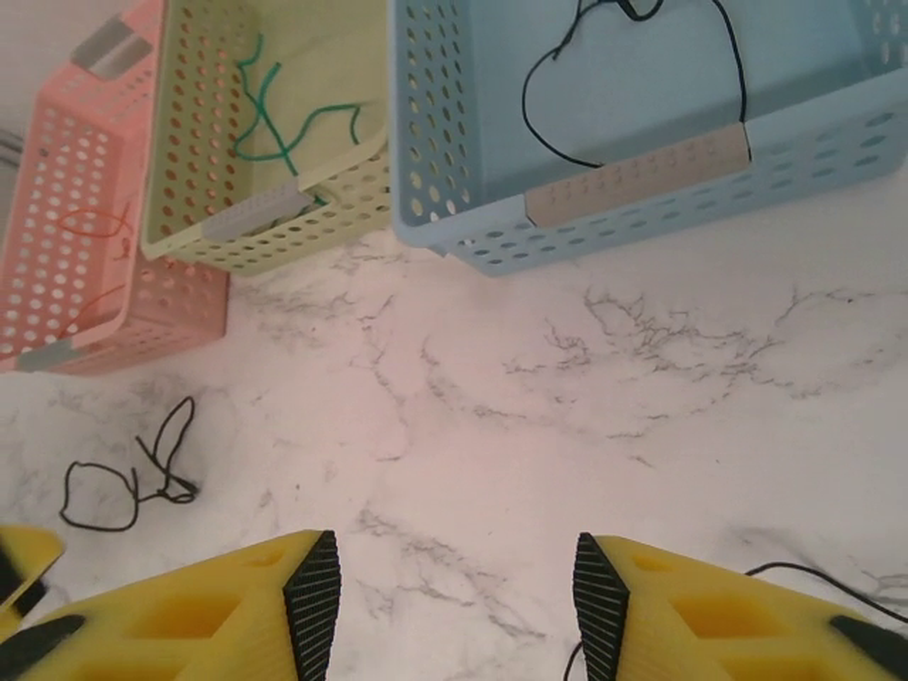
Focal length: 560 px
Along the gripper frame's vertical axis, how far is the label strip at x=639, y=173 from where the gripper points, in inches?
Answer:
1.6 inches up
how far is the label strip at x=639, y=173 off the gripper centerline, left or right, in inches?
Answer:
2.5 inches right
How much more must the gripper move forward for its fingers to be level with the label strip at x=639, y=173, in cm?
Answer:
13.8 centimetres
